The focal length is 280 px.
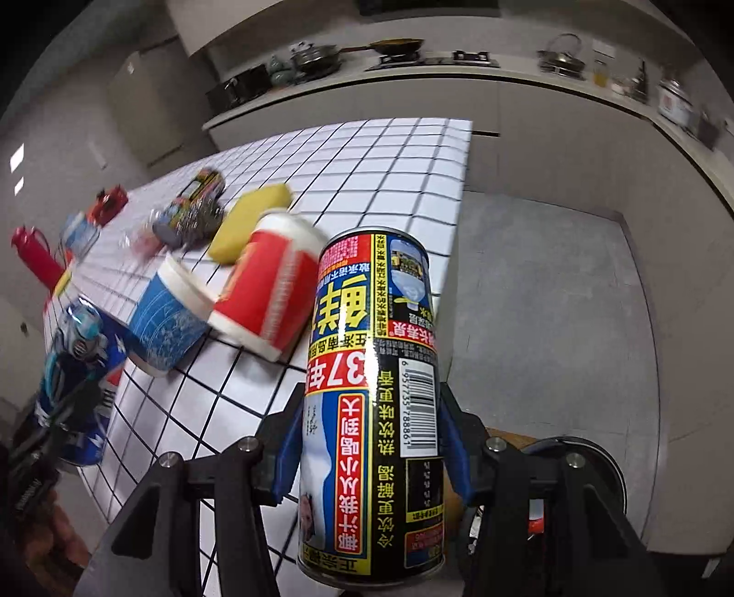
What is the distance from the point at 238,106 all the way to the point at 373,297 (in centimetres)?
231.8

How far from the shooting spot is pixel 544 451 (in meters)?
0.271

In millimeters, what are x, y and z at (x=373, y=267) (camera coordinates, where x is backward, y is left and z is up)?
(-105, -1, 19)

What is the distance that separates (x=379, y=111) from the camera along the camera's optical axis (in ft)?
4.135

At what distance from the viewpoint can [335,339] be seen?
0.314 feet

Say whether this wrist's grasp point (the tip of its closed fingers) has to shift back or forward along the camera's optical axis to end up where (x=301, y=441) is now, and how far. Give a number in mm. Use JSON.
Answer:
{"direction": "back", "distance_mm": 37}

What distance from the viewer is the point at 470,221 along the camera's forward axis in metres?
1.420

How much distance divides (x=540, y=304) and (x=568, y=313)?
0.145m

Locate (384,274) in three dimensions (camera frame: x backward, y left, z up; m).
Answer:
(-0.104, -0.005, 0.016)

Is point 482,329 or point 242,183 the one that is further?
point 482,329

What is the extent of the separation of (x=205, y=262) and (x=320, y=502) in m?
0.287

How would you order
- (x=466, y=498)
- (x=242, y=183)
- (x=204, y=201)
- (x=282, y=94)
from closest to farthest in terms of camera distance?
(x=466, y=498)
(x=204, y=201)
(x=242, y=183)
(x=282, y=94)

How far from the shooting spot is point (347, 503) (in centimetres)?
7.0

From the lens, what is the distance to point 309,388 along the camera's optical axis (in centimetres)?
9.6

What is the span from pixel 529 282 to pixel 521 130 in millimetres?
812

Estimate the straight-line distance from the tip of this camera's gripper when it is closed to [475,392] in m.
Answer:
0.949

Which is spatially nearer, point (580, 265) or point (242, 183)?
point (242, 183)

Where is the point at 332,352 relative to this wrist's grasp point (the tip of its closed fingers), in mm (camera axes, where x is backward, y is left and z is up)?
(35, 14, 24)

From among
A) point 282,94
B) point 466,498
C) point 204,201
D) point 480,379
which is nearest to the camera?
point 466,498

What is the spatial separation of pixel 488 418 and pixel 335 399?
98.2 cm

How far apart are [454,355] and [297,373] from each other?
0.965 meters

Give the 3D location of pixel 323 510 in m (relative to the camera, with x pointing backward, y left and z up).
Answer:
(-0.072, 0.014, -0.060)

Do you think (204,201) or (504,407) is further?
(504,407)

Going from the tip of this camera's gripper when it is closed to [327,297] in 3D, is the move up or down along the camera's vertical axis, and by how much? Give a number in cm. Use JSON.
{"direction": "up", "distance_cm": 4.4}

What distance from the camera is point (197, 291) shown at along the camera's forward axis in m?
0.171

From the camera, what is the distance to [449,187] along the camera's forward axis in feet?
0.838

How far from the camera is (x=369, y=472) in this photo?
0.242 feet
